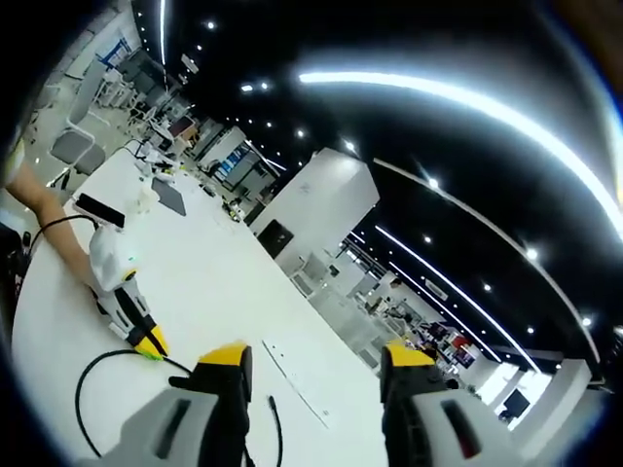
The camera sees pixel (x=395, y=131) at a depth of 2388 millimetres.
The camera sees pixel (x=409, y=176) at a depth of 2654 millimetres.
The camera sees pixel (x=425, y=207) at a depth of 3333 millimetres.
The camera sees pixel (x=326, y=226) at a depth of 3355 millimetres.
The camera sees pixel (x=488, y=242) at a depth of 2547 millimetres.
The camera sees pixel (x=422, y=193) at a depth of 3090 millimetres.
